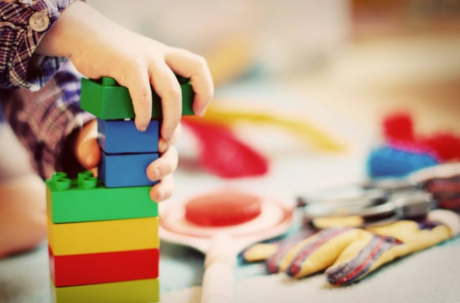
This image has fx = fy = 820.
Question: Tell me how far into the scene the red toy object at 103,267 sits, measured from the camera. Roughly is fine.
Answer: 47 centimeters.

Question: Report the point-to-point distance between the yellow toy block at 104,236 and the blue toy block at 127,136. Roughly is fine.
Answer: 6 centimeters.

Question: Which would need a longer box to fit in, the blue toy block at 127,136 or the yellow toy block at 104,236?
Answer: The yellow toy block.

Question: What's the span of the red toy object at 103,267 along its longest direction? Roughly is fine.
Answer: 6 centimeters.

Question: Along whichever side is longest, how long is the green toy block at 121,100? Roughly is fine.
Answer: 6 centimeters.

Question: Using depth, how far is the green toy block at 121,100 from the red toy object at 103,267? Roughly is fine.
Answer: 10 centimeters.

